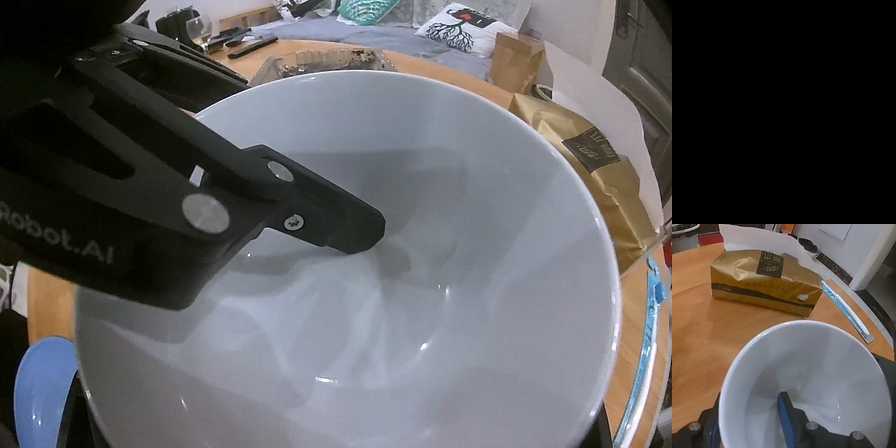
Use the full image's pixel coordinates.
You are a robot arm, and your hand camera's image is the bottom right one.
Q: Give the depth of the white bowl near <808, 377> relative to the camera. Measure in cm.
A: 13.8 centimeters
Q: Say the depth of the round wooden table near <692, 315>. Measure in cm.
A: 19.8 centimeters
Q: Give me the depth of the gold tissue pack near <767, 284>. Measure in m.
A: 0.204 meters
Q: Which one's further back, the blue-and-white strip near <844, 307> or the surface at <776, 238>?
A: the blue-and-white strip near <844, 307>
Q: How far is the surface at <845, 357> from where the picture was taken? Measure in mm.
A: 125 millimeters
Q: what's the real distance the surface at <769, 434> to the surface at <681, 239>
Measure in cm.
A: 122.4 centimeters
